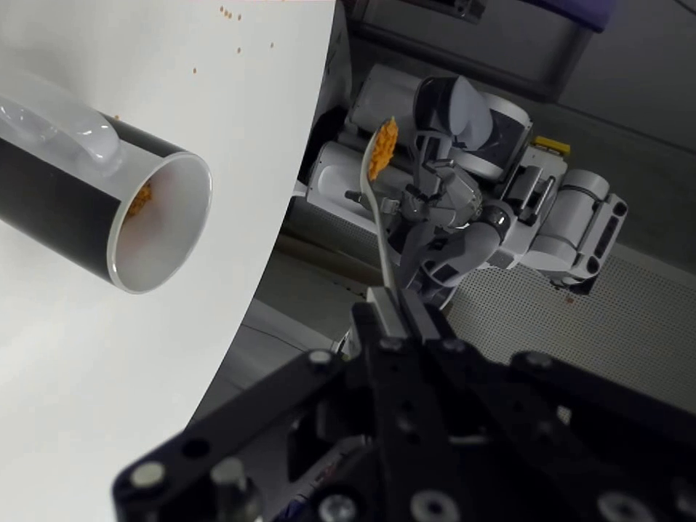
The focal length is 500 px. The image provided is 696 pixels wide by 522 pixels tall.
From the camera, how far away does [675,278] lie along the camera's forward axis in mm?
2590

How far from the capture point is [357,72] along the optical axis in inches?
101.00

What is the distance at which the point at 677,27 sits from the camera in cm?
238.5

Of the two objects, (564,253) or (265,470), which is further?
(564,253)

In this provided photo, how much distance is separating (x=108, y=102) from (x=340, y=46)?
177.0cm

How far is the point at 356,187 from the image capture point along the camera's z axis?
6.124ft

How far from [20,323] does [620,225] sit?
185.8 centimetres

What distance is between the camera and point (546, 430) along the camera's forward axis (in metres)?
0.09

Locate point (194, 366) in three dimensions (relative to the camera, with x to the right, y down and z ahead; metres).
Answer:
(-0.222, 0.152, 0.699)

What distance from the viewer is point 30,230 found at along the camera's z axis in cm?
26.1

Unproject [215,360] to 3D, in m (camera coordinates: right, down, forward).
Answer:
(-0.210, 0.159, 0.772)

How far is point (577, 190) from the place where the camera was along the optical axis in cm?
176.3

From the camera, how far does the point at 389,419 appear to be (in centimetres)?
9.3

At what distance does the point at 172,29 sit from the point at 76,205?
0.18m

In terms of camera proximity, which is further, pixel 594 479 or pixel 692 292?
pixel 692 292

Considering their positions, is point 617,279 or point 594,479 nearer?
point 594,479
